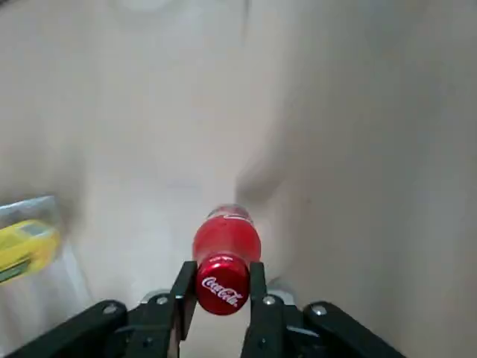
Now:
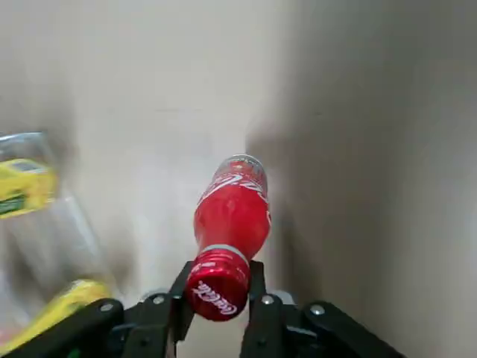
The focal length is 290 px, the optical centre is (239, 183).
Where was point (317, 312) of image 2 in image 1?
on the gripper
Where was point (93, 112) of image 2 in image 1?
[104, 182]
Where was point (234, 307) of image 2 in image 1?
moved
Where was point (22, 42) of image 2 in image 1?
[46, 115]
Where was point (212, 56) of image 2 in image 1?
[219, 143]
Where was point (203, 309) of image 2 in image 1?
moved
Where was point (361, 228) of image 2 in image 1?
hidden
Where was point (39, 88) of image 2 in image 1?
[55, 156]
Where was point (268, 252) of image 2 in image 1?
hidden
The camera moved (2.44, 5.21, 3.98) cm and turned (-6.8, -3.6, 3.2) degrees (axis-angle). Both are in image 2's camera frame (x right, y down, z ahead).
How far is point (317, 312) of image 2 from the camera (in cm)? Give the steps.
Same point in image 1: it moves with the camera, so can't triangulate
Estimated depth: about 9.9 cm
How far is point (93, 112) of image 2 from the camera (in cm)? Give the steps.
Same point in image 1: (104, 182)
Lens distortion: small
Without the rotation = (104, 182) rotated by (6.8, 3.6, -3.2) degrees = (124, 155)
Shift in y = 155 - 112 = 43 px
Pixels from centre = 155 - 183 = -28 px
Depth = (focal length * move down - pixels from centre * move ahead) / shift = (290 * 5.21 - (-28) * 3.98) / 43 = (1510.9 - (-111.44)) / 43 = 1622.34 / 43 = 37.7 cm
